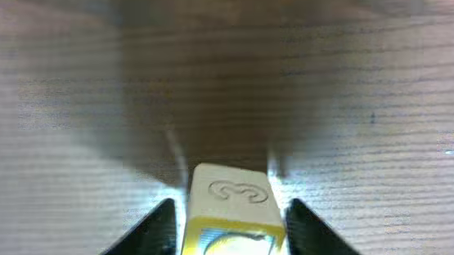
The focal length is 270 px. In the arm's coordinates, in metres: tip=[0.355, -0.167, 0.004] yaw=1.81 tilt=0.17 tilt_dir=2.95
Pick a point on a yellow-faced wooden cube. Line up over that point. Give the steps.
Yellow-faced wooden cube: at (231, 210)
Going straight down, the gripper lands at: (226, 214)
Gap right in the image ≈ 0.000 m
Gap up in the image ≈ 0.010 m
Image right, in the arm's axes = (cos(yaw), sin(yaw)) = (cos(1.81), sin(1.81)) = (-0.237, 0.972)
Image up, in the arm's axes = (-sin(yaw), cos(yaw)) = (-0.972, -0.237)
Move = gap right · image right + gap up · image up = 0.000 · (-0.237, 0.972) + 0.010 · (-0.972, -0.237) = (-0.010, -0.002) m
Target = tip + move = (0.355, -0.167) + (-0.010, -0.002) = (0.345, -0.169) m
Distance to move = √((-0.010)² + (-0.002)²) = 0.010 m
Already lined up (within 0.02 m)? 0.010 < 0.02, so yes
